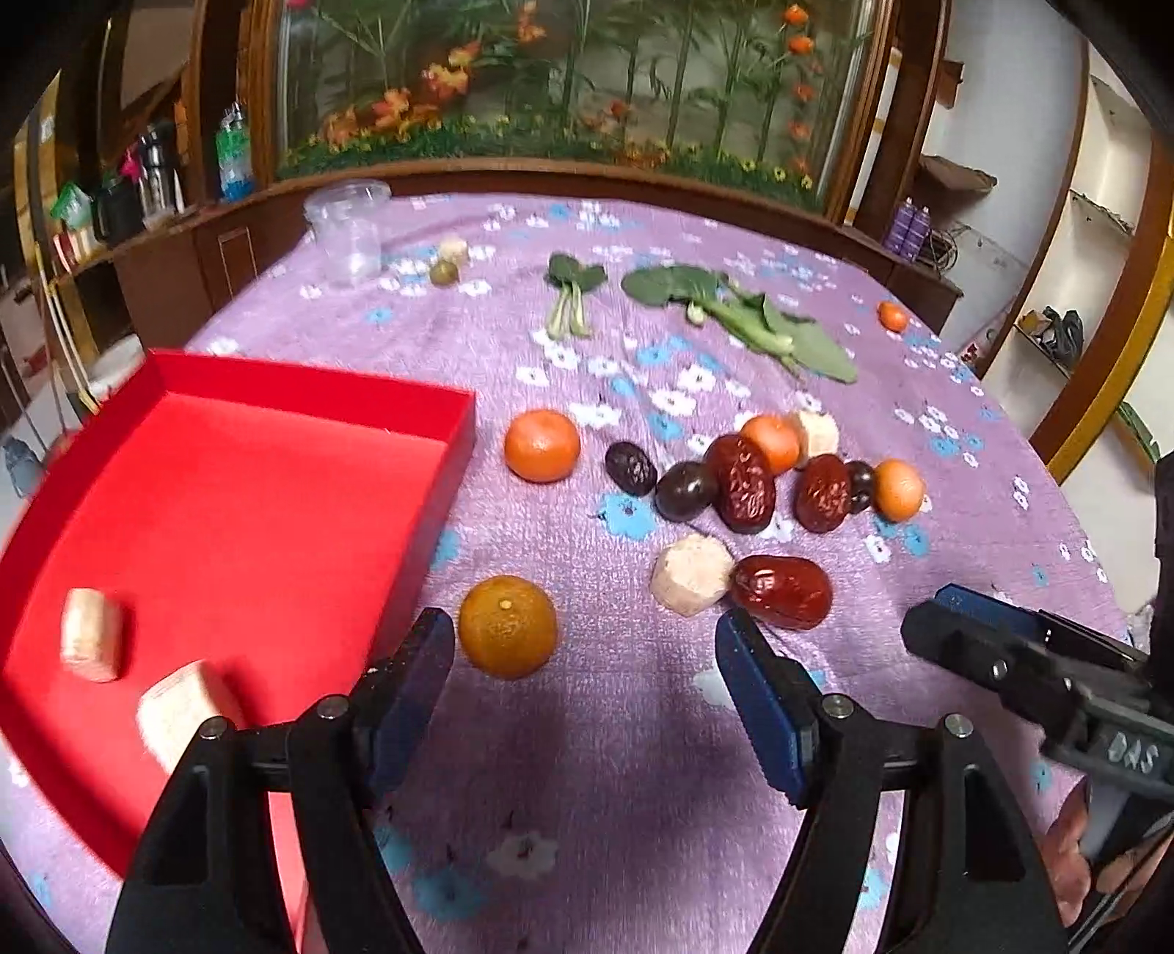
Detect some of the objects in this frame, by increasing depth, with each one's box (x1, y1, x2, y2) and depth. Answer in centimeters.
1. orange citrus fruit: [458, 575, 558, 680], 13.1 cm
2. red dried date: [729, 555, 833, 630], 14.9 cm
3. beige root chunk: [650, 534, 734, 616], 16.4 cm
4. black olive: [655, 461, 719, 522], 18.8 cm
5. red dried date: [704, 434, 776, 534], 19.0 cm
6. orange citrus fruit: [503, 409, 581, 484], 19.1 cm
7. red dried date: [794, 454, 852, 534], 19.5 cm
8. black olive: [605, 441, 658, 498], 20.2 cm
9. orange citrus fruit: [873, 459, 925, 522], 20.4 cm
10. black olive: [847, 460, 875, 498], 20.9 cm
11. orange citrus fruit: [741, 415, 801, 476], 21.7 cm
12. clear plastic container: [304, 180, 391, 285], 27.7 cm
13. green leafy vegetable: [545, 253, 608, 341], 34.6 cm
14. green leafy vegetable: [621, 266, 857, 383], 34.7 cm
15. orange citrus fruit: [878, 302, 910, 333], 44.1 cm
16. purple bottle: [900, 208, 931, 261], 99.7 cm
17. purple bottle: [883, 198, 916, 255], 101.5 cm

